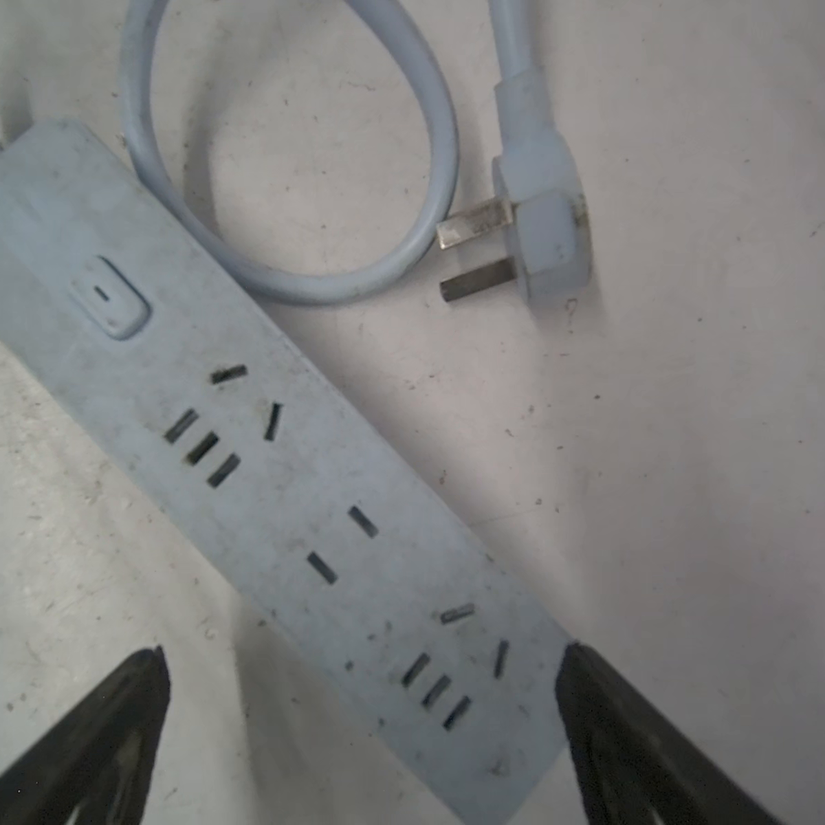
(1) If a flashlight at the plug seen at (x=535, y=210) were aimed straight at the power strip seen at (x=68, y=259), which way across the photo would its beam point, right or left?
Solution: left
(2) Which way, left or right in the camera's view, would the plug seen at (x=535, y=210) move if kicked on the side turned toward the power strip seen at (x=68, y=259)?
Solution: right
